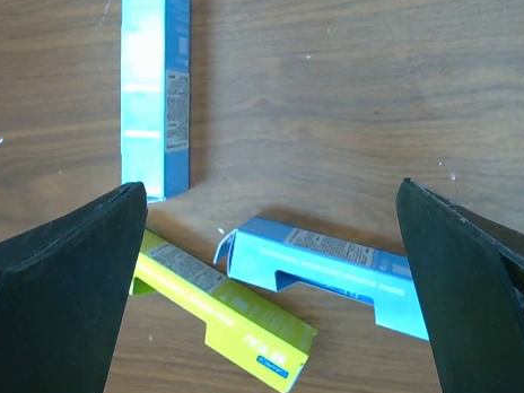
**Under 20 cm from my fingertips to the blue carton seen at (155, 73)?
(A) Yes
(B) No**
A

